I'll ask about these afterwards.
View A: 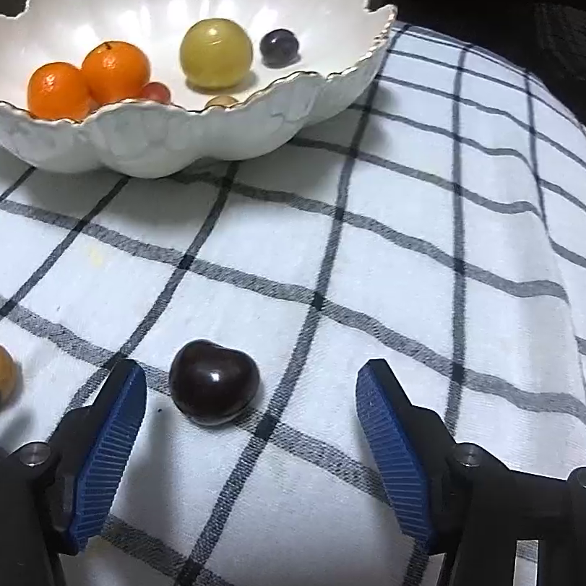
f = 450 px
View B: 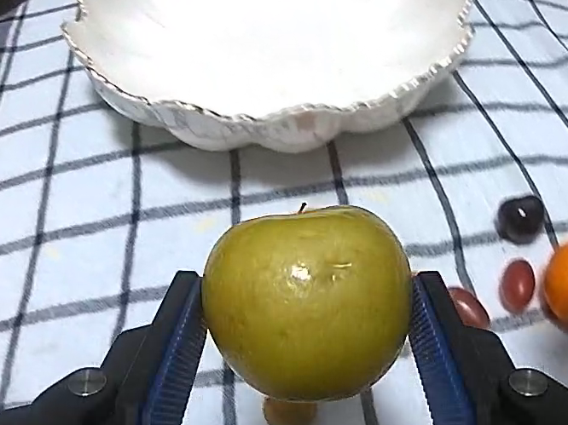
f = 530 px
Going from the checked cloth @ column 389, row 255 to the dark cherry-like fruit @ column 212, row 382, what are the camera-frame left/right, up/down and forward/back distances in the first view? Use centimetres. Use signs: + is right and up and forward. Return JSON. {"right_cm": -7.1, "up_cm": -3.7, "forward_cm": -5.9}
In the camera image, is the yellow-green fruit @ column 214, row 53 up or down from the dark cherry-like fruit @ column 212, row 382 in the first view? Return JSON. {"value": "up"}
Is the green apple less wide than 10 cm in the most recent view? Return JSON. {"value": true}
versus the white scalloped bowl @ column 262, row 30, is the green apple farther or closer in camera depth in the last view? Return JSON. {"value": "closer"}
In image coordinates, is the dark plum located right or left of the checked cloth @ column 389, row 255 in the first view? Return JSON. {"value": "left"}
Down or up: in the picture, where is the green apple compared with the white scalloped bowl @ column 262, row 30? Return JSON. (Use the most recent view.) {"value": "down"}
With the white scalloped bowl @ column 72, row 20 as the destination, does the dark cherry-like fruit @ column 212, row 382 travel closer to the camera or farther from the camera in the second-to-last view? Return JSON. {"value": "farther"}
